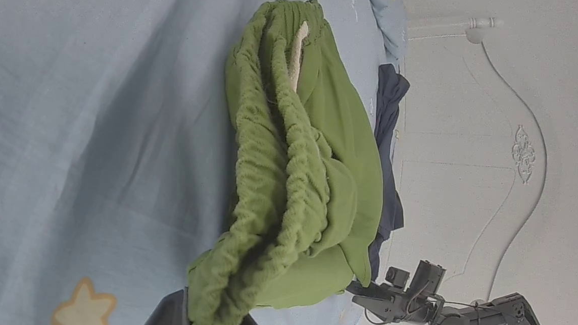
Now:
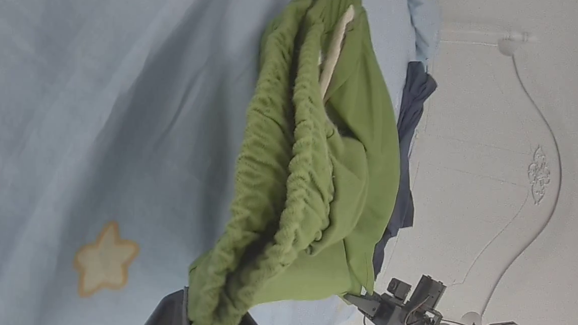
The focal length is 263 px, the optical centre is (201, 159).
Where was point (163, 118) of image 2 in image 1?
[124, 173]
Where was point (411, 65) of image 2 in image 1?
[381, 69]
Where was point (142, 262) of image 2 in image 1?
[121, 313]
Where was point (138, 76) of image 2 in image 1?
[92, 137]
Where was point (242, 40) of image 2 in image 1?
[197, 81]
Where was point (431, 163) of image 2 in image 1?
[414, 160]
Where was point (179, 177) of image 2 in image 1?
[148, 227]
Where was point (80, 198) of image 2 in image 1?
[50, 261]
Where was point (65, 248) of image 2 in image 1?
[43, 309]
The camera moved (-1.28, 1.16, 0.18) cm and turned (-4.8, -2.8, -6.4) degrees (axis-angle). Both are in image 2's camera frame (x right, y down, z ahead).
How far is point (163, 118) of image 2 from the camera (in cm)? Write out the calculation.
Same point in image 1: (124, 173)
Lens distortion: small
Without the rotation = (124, 173) rotated by (4.8, 2.8, 6.4) degrees = (138, 143)
Shift in x = 138 - 163 = -25 px
Pixels from centre = 138 - 201 = -63 px
Depth = (focal length * move right - pixels from centre * move ahead) / shift = (263 * (-1.28) - (-63) * 0.18) / (-25) = (-336.64 - (-11.34)) / (-25) = -325.3 / (-25) = 13.0 cm
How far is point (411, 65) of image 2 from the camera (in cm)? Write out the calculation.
Same point in image 1: (381, 69)
Lens distortion: too large to triangulate
Depth ≈ 57.9 cm
